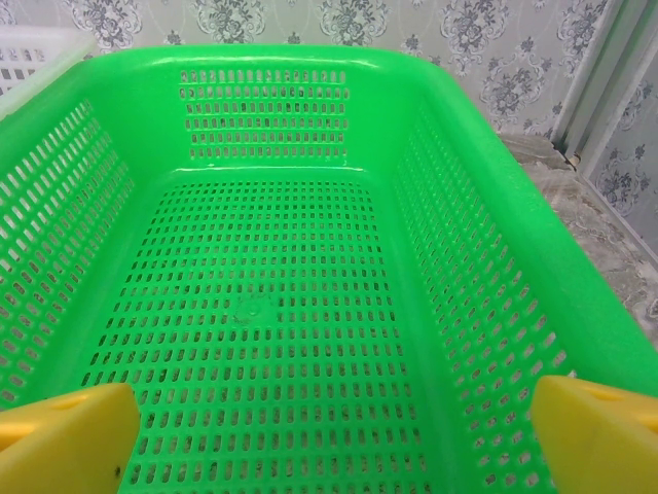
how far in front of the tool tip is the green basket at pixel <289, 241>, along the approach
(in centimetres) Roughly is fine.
roughly 19 centimetres
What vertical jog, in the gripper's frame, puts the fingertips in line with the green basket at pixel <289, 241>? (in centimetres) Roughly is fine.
down by 4 centimetres
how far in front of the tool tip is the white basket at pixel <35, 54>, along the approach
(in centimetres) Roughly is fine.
roughly 25 centimetres
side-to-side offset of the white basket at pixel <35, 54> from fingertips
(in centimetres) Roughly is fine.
left by 21 centimetres
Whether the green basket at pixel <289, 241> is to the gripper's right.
no
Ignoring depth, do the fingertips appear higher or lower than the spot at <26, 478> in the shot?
higher
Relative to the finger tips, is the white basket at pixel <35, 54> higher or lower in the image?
higher
